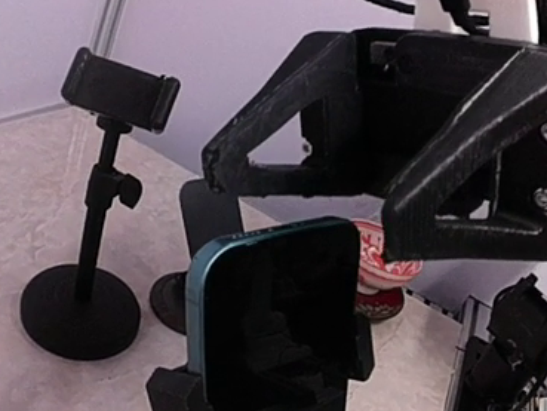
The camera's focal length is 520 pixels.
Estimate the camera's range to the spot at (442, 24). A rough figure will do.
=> I'd say 7 inches.
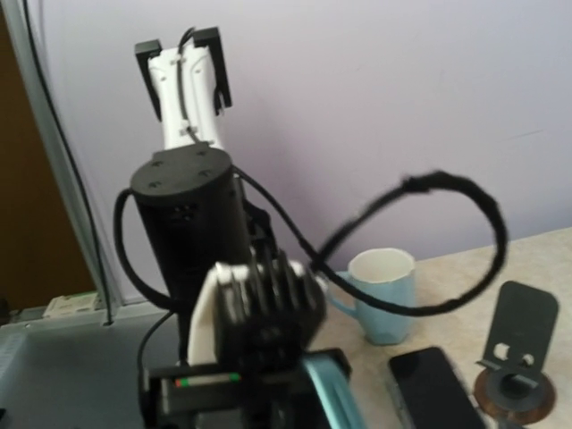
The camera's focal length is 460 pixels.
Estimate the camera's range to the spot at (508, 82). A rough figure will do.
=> I'd say 27 inches.
